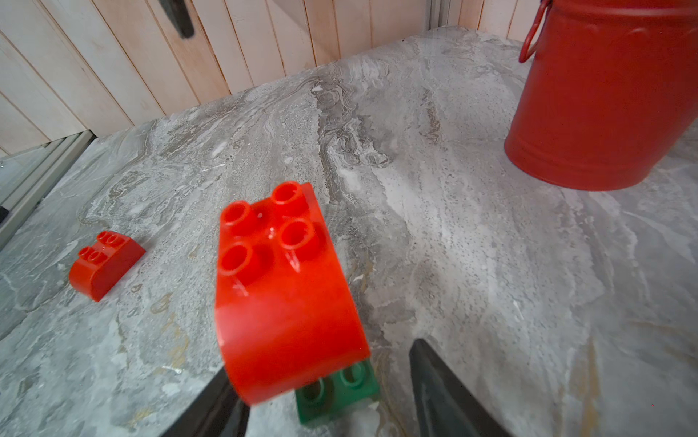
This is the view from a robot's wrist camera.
fingers to the lego at (103, 263) how far
Report lengths in m. Just the number.
0.215
